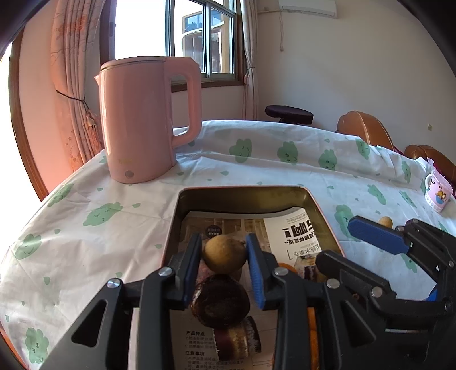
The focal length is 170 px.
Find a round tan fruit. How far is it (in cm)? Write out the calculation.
Pixel: (224, 256)
Edges: (223, 274), (226, 234)
Size in the image = √((226 − 223)² + (274 − 234)²) = 40 px
Actual size ≈ 2.5 cm
Distance = focal length × actual size ÷ size in the image = 170 × 2.5 ÷ 40 = 10.6 cm
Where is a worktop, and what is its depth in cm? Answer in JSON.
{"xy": [114, 228], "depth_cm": 19.0}
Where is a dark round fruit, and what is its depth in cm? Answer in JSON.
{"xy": [219, 304], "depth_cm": 8.9}
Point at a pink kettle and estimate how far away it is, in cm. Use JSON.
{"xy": [142, 122], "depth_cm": 23.7}
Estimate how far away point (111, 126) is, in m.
0.222
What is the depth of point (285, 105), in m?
2.094
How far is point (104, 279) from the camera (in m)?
0.133
